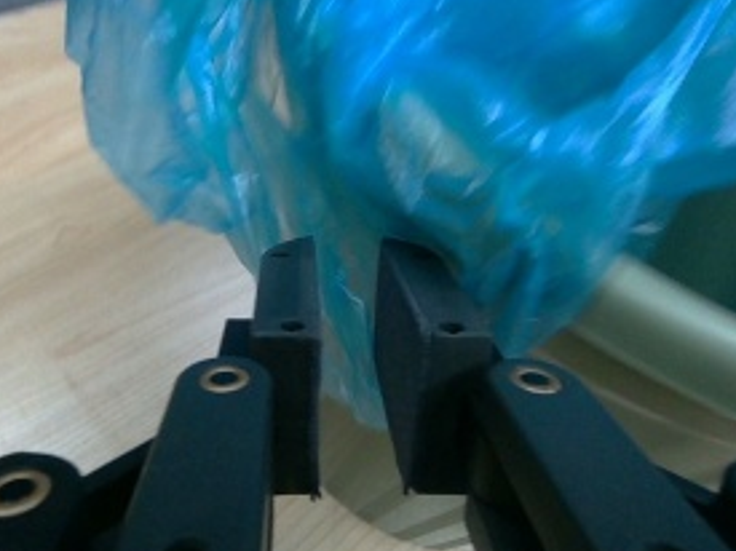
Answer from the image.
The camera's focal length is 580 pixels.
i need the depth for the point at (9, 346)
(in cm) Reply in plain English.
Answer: Close to 24.3 cm.
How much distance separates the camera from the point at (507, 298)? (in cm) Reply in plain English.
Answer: Close to 9.2 cm.
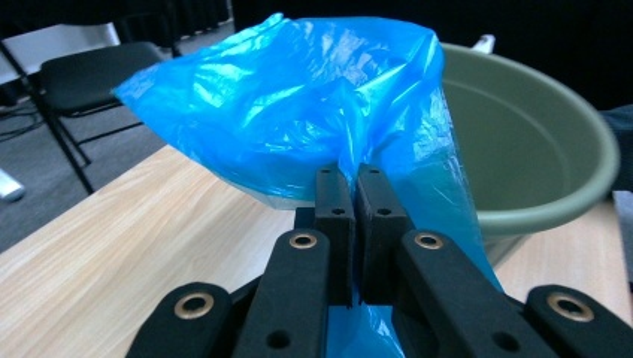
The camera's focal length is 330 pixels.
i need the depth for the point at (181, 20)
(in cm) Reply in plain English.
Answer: Close to 224.5 cm.
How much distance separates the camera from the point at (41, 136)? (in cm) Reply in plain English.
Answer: Close to 150.3 cm.
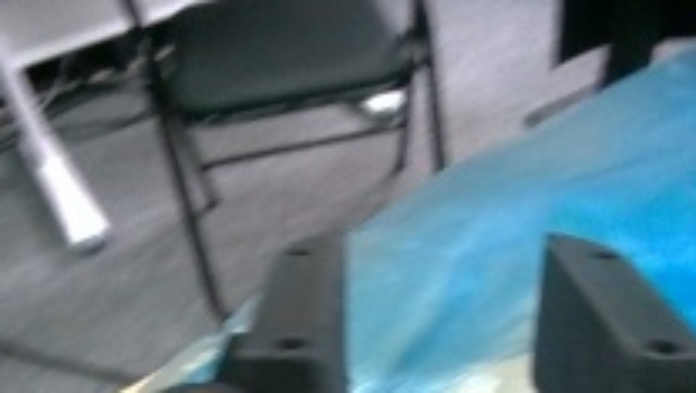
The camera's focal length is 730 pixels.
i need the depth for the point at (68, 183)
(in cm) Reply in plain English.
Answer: Close to 166.2 cm.
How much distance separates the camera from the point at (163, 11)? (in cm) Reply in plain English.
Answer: Close to 174.9 cm.
